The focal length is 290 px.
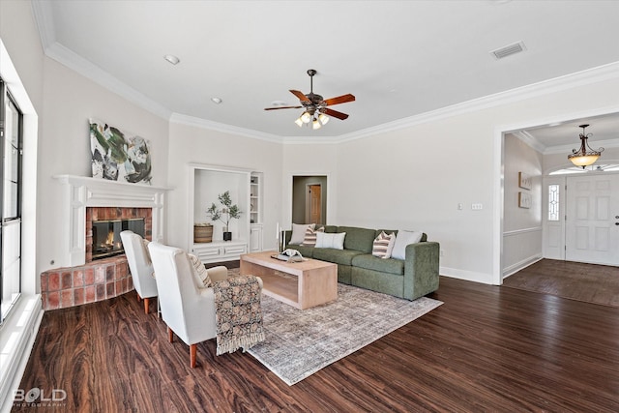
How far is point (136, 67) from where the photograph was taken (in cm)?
372

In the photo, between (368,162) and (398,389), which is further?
(368,162)

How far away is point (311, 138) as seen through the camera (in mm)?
7156

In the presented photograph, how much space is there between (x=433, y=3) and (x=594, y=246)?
732 centimetres

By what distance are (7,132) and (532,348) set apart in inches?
195

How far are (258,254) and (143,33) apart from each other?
303cm

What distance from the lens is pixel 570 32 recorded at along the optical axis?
2881mm

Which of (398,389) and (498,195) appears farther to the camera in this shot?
(498,195)

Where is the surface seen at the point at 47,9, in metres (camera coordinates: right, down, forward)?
(-2.42, -1.82, 2.64)

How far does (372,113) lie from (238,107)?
249 cm

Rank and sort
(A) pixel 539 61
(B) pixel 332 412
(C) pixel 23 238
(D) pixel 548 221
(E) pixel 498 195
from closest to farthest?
(B) pixel 332 412, (C) pixel 23 238, (A) pixel 539 61, (E) pixel 498 195, (D) pixel 548 221

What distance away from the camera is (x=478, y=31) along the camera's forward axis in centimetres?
288

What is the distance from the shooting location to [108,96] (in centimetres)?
410

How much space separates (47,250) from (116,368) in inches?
81.2

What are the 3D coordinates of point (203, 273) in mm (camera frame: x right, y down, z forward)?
(-874, 551, 2355)

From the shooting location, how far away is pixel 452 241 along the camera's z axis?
510 centimetres

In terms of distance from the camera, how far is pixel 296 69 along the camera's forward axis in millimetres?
3691

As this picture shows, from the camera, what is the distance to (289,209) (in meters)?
7.26

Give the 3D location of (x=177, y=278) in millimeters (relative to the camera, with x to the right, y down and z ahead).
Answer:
(-952, 516, 2059)

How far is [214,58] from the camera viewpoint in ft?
11.4

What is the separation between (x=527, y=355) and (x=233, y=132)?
6066mm

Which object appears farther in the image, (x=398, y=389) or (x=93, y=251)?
(x=93, y=251)

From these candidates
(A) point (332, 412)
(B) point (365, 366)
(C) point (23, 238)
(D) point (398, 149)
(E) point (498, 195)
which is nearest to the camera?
(A) point (332, 412)
